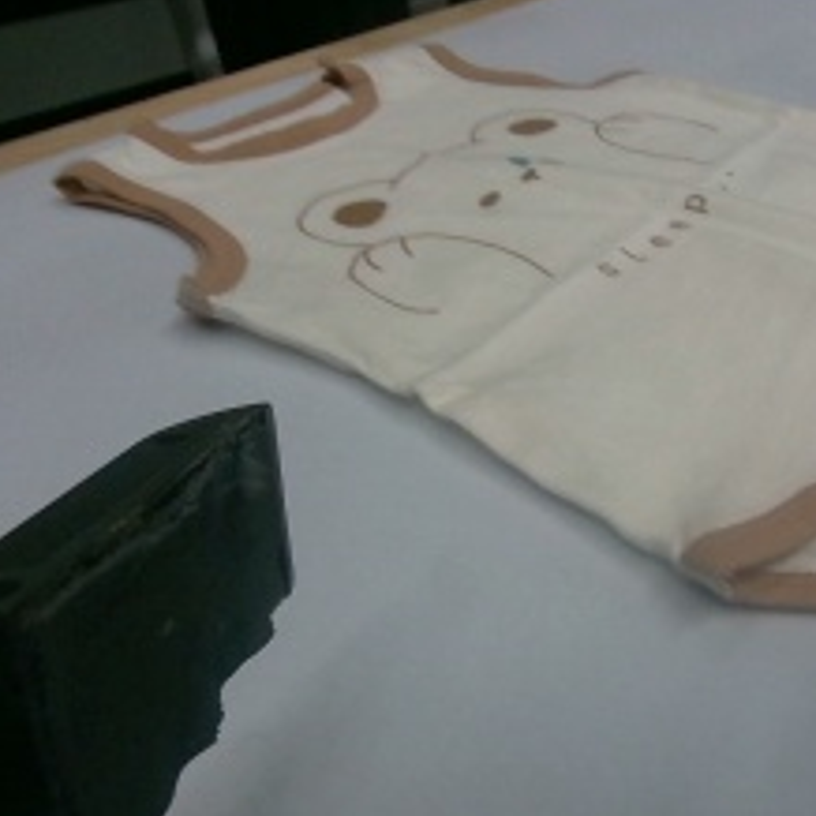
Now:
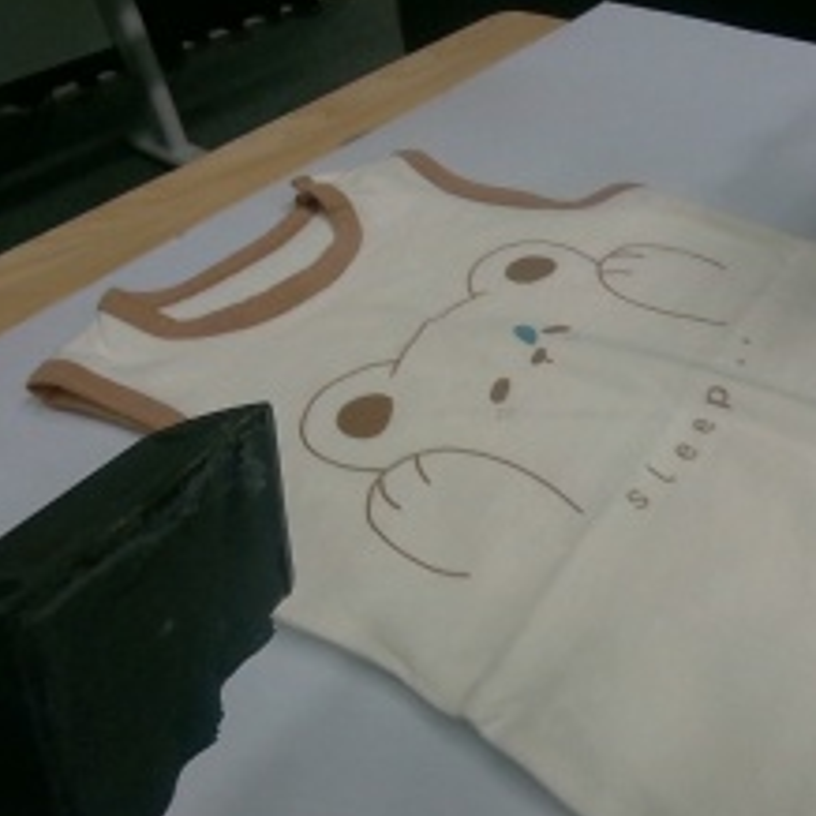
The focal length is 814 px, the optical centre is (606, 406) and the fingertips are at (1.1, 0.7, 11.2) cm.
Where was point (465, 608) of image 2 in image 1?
[430, 331]
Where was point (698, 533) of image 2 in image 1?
[662, 291]
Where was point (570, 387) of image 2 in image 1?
[556, 198]
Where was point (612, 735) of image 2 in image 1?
[554, 411]
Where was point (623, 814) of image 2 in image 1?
[556, 464]
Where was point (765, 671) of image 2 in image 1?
[714, 380]
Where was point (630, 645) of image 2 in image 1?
[584, 358]
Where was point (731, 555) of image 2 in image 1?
[693, 306]
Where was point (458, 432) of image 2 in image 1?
[445, 224]
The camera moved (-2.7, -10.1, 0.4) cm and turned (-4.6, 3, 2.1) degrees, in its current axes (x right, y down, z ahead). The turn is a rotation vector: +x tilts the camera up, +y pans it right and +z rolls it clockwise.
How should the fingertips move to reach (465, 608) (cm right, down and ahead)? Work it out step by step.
Same point in image 1: (430, 331)
Lens distortion: small
With the camera's turn undone = (430, 331) rotated by (4.6, -3, -2.1) degrees = (379, 271)
Parallax in y = 271 - 608 = -337 px
Pixels from centre = 271 - 406 = -135 px
Depth = (focal length * move down - pixels from centre * move ahead) / parallax = (814 * (-10.1) - (-135) * 0.4) / (-337) = (-8221.4 - (-54)) / (-337) = -8167.4 / (-337) = 24.2 cm
Right of the camera = (x - centre x) * depth / focal length = (465 - 606) * 24.2 / 814 = -4.2 cm
Down from the camera = (y - centre y) * depth / focal length = (608 - 406) * 24.2 / 814 = 6.0 cm
From the fingertips = (right, down, depth) - fingertips = (-4.2, 6.0, 24.2) - (1.1, 0.7, 11.2) = (-5.3, 5.3, 13.0) cm
Would the fingertips close on that exact spot? no
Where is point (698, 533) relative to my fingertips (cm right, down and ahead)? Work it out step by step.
Same point in image 1: (662, 291)
Lens distortion: small
With the camera's turn undone = (662, 291) rotated by (4.6, -3, -2.1) degrees = (614, 223)
Parallax in y = 223 - 533 = -310 px
Pixels from centre = 223 - 406 = -183 px
Depth = (focal length * move down - pixels from centre * move ahead) / parallax = (814 * (-10.1) - (-183) * 0.4) / (-310) = (-8221.4 - (-73.2)) / (-310) = -8148.2 / (-310) = 26.3 cm
Right of the camera = (x - centre x) * depth / focal length = (698 - 606) * 26.3 / 814 = 3.0 cm
Down from the camera = (y - centre y) * depth / focal length = (533 - 406) * 26.3 / 814 = 4.1 cm
From the fingertips = (right, down, depth) - fingertips = (3.0, 4.1, 26.3) - (1.1, 0.7, 11.2) = (1.9, 3.4, 15.1) cm
Would the fingertips close on that exact spot? no
